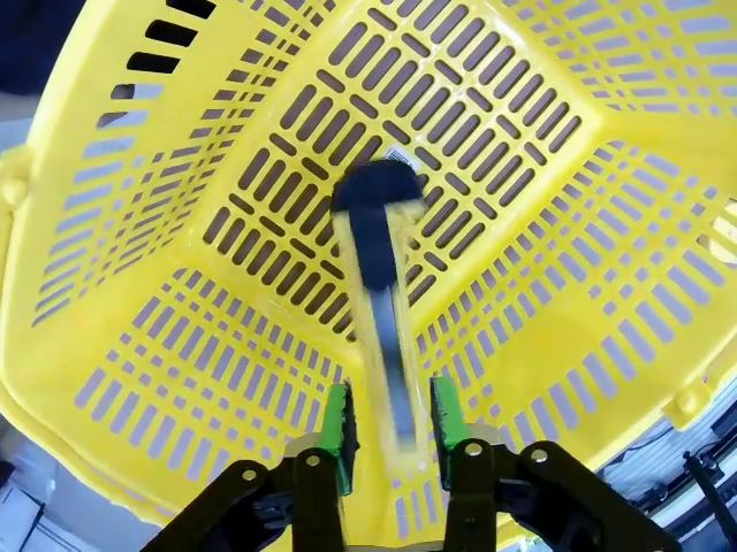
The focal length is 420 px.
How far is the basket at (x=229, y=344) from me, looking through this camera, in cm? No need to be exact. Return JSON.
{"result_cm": 27}
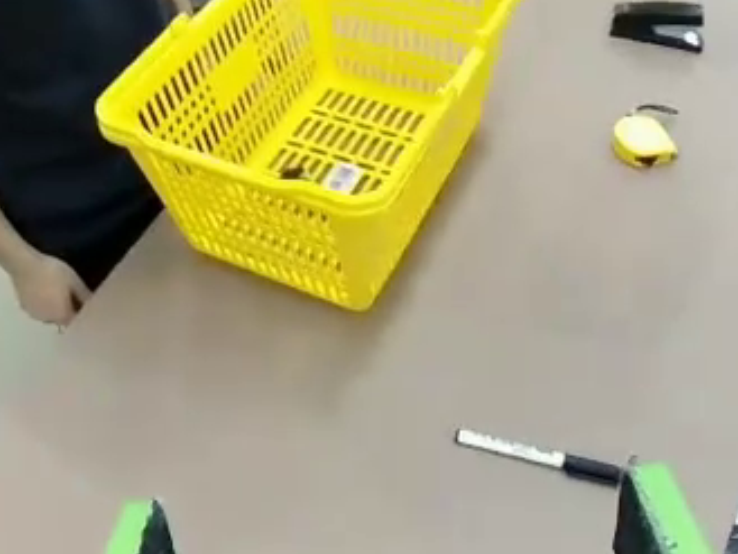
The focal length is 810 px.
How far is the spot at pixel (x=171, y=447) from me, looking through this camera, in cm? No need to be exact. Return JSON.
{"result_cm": 64}
